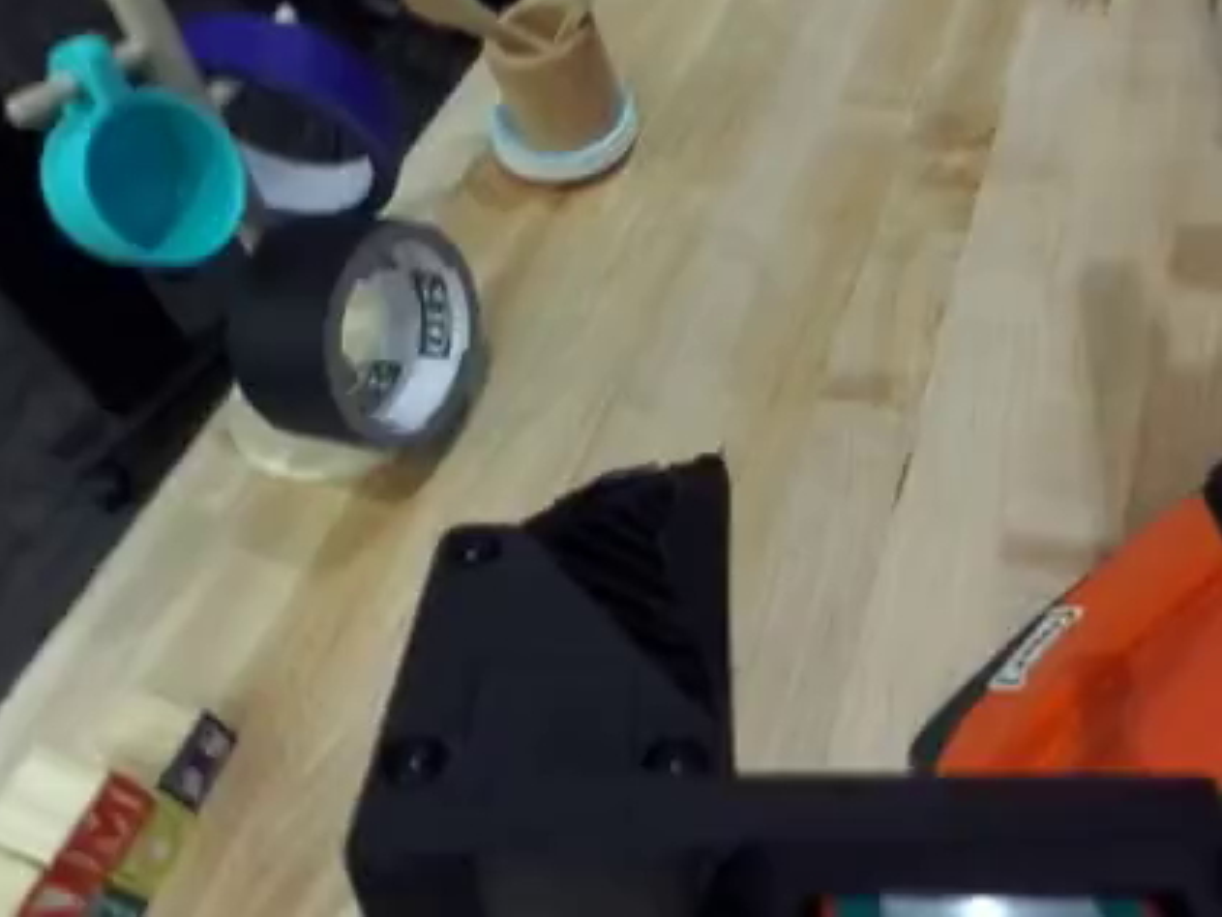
Q: How much is the width of the tape roll at (323, 375)?
A: approximately 10.2 centimetres
Q: Say the depth of the orange fabric.
A: approximately 32.8 centimetres
